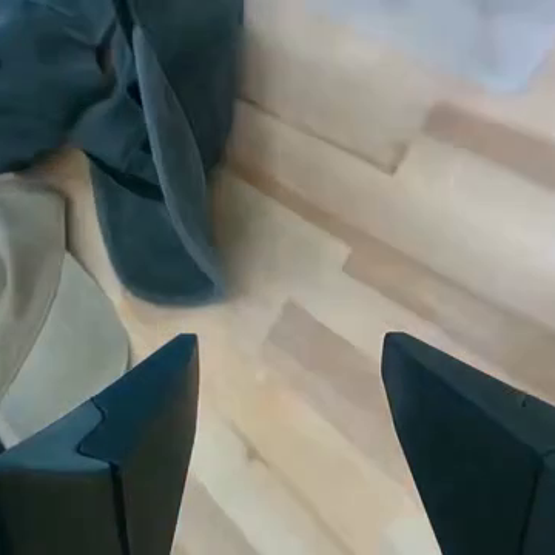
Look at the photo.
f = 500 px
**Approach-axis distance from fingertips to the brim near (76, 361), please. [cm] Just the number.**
25.7

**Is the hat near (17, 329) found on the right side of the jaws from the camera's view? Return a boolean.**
false

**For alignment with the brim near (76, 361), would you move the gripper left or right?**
left

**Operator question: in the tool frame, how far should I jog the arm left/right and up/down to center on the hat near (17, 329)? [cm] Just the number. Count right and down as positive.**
[-22.6, 14.8]

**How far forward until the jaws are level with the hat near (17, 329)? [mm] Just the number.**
313

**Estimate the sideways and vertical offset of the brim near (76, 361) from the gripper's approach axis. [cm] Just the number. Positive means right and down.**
[-15.4, 14.9]

